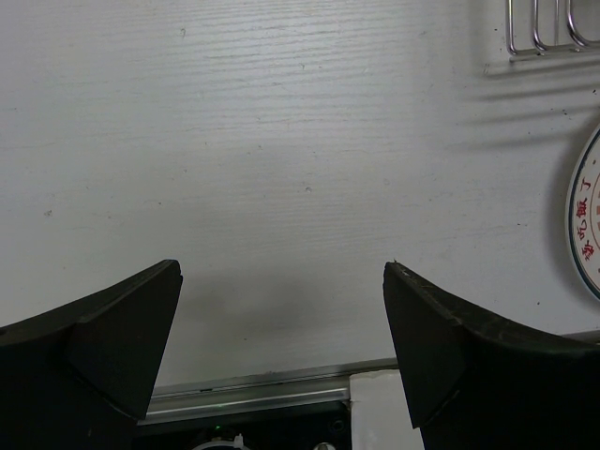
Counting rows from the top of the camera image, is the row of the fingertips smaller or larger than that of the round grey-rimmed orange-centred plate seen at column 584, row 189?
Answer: Larger.
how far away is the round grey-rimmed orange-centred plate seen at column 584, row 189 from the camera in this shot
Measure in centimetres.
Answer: Roughly 25.5 cm.
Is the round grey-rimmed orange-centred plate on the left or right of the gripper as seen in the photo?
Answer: Right.
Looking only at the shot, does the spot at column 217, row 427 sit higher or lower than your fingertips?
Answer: Lower.
